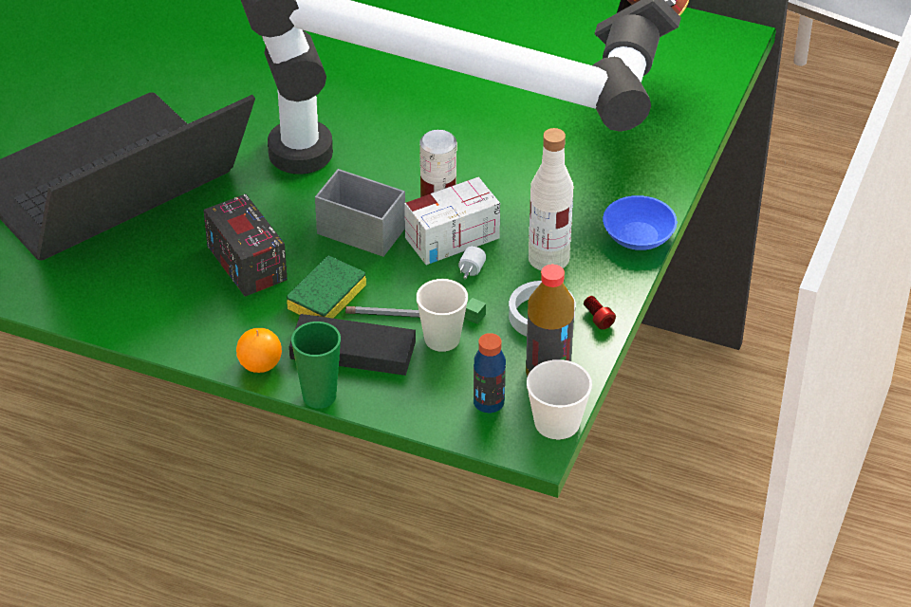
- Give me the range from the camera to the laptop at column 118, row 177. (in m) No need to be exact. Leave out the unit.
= 3.1
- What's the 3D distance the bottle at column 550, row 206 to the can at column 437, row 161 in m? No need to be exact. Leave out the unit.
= 0.2
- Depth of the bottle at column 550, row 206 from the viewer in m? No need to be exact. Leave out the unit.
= 3.1
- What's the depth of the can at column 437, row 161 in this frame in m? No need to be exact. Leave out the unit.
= 3.1
